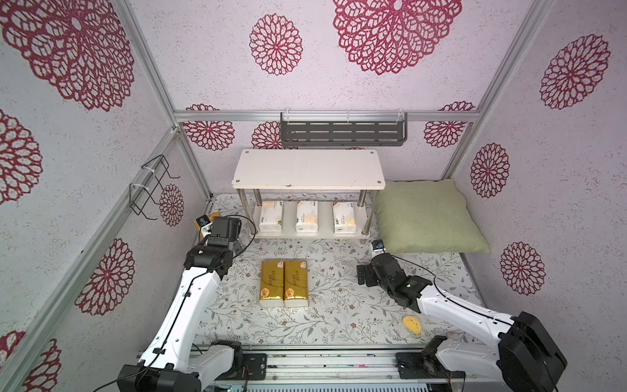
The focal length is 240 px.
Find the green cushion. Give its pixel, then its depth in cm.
(414, 217), 98.2 cm
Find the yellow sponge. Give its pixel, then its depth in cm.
(413, 323), 82.0 cm
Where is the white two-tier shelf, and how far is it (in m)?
(294, 194), 1.249 m
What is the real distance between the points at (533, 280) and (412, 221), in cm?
39.9
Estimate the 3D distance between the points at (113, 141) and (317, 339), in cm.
85.7
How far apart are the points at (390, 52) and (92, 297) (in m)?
1.129
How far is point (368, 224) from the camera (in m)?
0.956
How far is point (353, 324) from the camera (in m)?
0.843
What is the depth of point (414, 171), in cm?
119.1
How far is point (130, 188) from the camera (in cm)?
73.3
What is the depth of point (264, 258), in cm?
100.6
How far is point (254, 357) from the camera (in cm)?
76.9
